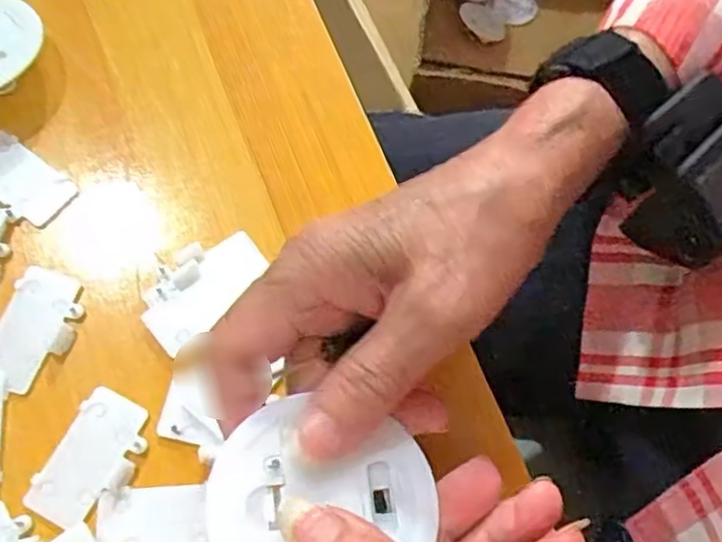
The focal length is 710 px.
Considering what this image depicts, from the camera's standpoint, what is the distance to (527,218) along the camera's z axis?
211 millimetres

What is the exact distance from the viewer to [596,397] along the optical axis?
0.295m

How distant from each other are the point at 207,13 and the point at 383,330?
0.665 feet

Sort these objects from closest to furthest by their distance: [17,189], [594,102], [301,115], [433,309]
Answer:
1. [433,309]
2. [594,102]
3. [17,189]
4. [301,115]

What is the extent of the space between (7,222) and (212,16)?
0.437 ft

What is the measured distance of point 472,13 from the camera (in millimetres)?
931

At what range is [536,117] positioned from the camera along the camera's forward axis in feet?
0.750

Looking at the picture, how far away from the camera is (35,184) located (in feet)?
0.946

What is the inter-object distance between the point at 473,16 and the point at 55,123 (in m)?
0.738

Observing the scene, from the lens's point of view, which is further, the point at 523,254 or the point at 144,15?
the point at 144,15

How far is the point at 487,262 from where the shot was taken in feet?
0.667

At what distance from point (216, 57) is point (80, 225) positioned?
99 millimetres

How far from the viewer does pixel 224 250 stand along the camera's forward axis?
28.1 centimetres

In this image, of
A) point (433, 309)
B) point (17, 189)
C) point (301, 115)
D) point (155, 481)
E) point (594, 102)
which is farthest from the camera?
point (301, 115)

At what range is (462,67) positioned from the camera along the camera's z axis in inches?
35.92

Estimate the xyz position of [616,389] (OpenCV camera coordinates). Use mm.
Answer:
(103, 48, 286)

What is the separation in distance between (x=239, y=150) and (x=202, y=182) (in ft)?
0.072

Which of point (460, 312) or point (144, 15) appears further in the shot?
point (144, 15)

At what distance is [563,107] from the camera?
226 millimetres

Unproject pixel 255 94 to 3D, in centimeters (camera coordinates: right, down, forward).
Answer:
(-4.8, -7.9, 31.7)

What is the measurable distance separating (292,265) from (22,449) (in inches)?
5.06

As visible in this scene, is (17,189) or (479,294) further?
(17,189)

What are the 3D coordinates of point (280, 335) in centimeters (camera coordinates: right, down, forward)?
(-2.4, 1.9, 21.1)
